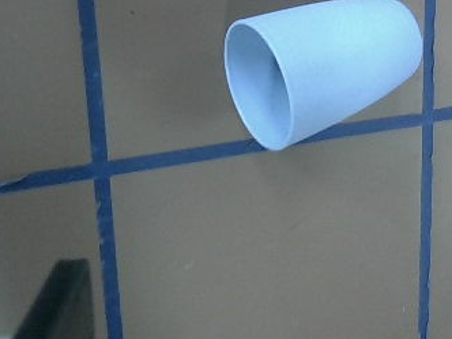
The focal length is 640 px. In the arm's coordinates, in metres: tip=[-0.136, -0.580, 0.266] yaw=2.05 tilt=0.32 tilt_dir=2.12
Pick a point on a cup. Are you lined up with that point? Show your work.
Cup: at (308, 64)
Spot straight below the gripper: (137, 111)
Gap right in the picture ~ 0.086 m
Gap up in the picture ~ 0.031 m
Picture right, in the arm's axes = (cos(yaw), sin(yaw)) = (cos(2.05), sin(2.05)) = (-0.461, 0.887)
Picture up, in the arm's axes = (-sin(yaw), cos(yaw)) = (-0.887, -0.461)
Move = gap right * picture right + gap up * picture up = 0.086 * (-0.461, 0.887) + 0.031 * (-0.887, -0.461) = (-0.067, 0.062) m
New position = tip + move = (-0.136, -0.580) + (-0.067, 0.062) = (-0.203, -0.518) m
Distance to move = sqrt((-0.067)**2 + 0.062**2) = 0.091 m
Lined up (within 0.02 m)? 0.091 >= 0.02, so no
